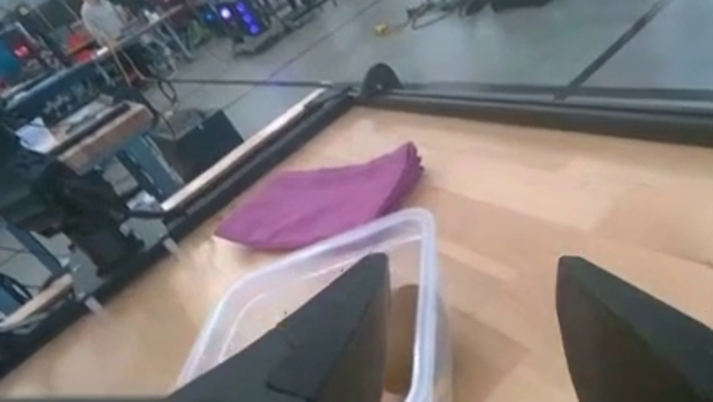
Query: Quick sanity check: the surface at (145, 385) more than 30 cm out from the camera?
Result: Yes
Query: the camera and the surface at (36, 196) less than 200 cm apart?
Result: Yes
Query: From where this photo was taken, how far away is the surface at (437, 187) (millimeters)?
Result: 550 mm
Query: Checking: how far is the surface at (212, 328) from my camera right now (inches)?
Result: 15.9 in
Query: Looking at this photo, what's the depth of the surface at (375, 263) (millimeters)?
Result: 100 mm
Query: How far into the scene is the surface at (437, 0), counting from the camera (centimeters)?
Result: 393.5 cm
